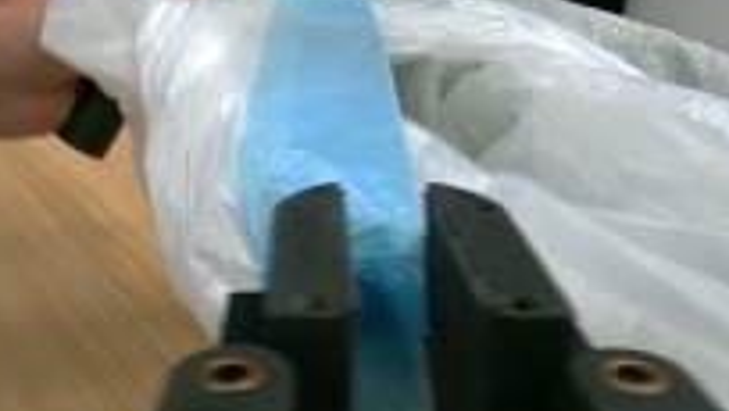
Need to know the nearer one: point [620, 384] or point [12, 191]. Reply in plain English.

The nearer one is point [620, 384].

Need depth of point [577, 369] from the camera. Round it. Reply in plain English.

About 7 centimeters.

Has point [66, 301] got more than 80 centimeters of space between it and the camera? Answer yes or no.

no

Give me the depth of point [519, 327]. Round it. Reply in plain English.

I'd say 8 centimeters.

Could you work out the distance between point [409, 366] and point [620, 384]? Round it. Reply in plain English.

Straight line: 4 centimeters.

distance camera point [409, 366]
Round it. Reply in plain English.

Somewhere near 11 centimeters.

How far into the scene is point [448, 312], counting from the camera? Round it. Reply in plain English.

Close to 9 centimeters.

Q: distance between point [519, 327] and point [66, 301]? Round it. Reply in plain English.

I'd say 35 centimeters.

